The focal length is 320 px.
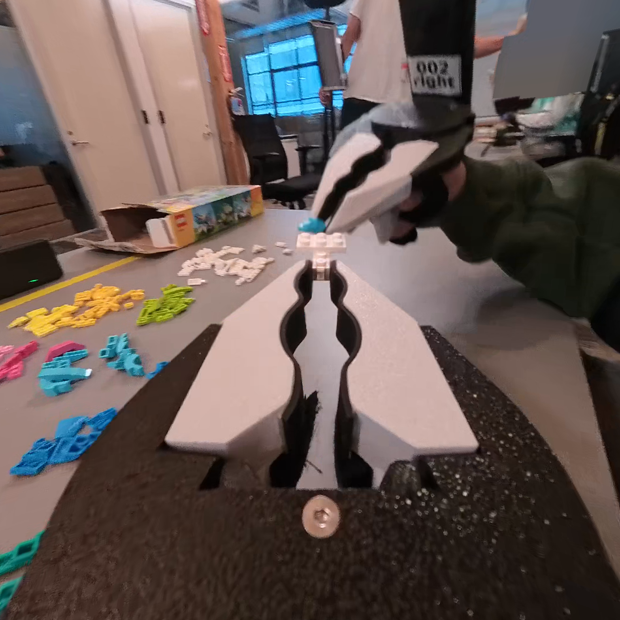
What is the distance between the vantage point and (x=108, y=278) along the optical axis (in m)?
0.46

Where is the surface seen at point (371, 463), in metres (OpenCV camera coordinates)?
(0.014, 0.035, 0.075)

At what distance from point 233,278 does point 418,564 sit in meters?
0.40

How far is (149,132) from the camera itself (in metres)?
3.94

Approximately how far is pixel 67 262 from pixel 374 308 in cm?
61.4

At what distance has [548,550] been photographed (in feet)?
0.17

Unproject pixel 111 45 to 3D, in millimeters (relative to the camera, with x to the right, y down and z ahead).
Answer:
(-2198, -2945, 3460)

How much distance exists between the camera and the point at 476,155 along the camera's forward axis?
2.09 metres

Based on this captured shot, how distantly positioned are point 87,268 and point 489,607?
0.60 metres

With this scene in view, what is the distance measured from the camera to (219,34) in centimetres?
300.6

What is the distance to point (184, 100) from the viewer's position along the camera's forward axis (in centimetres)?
432.8

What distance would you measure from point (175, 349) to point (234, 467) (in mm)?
255

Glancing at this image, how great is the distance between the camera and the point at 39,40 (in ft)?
9.73

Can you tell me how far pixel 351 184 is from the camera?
0.693 feet

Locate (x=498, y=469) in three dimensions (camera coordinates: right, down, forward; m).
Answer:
(0.036, 0.030, 0.061)

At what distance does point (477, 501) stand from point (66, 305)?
0.46m

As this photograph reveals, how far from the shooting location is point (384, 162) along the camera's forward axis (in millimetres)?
232

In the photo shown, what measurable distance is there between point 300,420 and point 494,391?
0.15m
